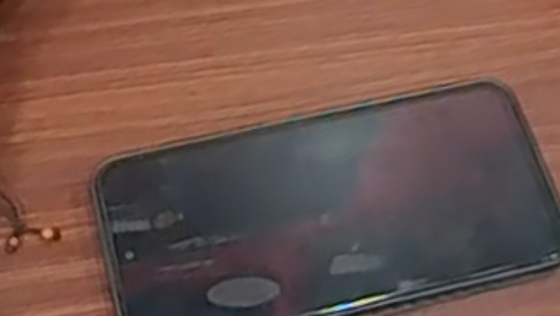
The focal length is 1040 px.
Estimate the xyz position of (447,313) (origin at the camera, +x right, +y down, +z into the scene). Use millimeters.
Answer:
(59, 55, 365)

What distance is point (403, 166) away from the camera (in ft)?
1.252

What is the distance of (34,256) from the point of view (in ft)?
1.224

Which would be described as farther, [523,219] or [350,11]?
[350,11]

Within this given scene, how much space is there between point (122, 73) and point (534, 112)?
0.163 meters

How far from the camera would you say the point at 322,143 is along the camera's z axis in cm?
38.8

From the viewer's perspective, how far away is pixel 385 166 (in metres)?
0.382

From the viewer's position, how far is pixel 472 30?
42.9 centimetres

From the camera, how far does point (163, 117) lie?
400 mm

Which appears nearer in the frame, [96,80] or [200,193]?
[200,193]

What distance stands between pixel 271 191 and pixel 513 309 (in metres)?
0.095

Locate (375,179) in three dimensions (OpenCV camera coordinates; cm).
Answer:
(3.5, 0.8, 38.0)

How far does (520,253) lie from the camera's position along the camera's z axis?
368 mm

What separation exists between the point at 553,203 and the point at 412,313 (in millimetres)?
66

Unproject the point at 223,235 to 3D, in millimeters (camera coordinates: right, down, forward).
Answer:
(-20, 27, 364)

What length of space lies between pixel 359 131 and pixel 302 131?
2.1cm

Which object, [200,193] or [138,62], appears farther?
[138,62]

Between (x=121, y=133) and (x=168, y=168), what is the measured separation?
3.0cm

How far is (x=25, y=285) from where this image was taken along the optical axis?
367 millimetres

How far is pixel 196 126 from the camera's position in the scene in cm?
39.7

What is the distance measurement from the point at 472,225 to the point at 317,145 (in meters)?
0.064
